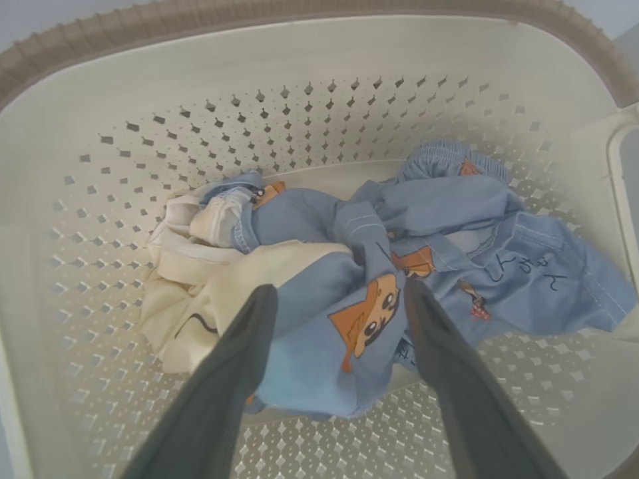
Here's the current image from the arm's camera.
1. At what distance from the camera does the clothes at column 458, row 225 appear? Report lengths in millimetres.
Close to 174 mm.
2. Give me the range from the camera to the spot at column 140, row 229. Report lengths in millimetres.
Estimated at 212 mm.
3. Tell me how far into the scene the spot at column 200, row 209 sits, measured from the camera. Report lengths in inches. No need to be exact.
Estimated at 9 in.
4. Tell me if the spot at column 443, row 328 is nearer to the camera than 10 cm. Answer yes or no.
yes
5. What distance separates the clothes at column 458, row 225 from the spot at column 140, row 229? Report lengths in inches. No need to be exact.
I get 7 in.
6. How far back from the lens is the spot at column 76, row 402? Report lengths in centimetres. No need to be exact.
Looks like 15 cm.
